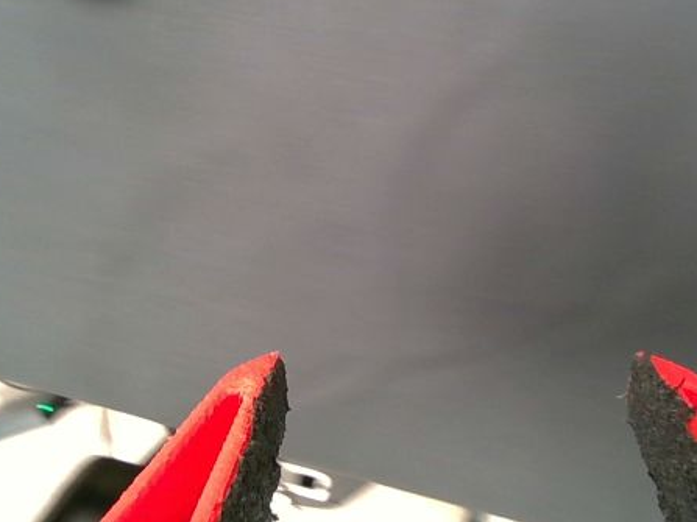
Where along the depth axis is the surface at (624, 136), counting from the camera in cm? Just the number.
19.0
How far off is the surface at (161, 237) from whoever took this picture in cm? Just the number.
24.0
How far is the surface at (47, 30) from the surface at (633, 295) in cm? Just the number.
22.9
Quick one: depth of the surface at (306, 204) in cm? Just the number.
22.3
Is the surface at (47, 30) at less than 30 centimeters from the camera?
yes
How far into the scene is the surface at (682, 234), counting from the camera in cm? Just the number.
19.9
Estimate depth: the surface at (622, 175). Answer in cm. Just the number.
19.5
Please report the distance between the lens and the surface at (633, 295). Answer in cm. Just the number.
21.2
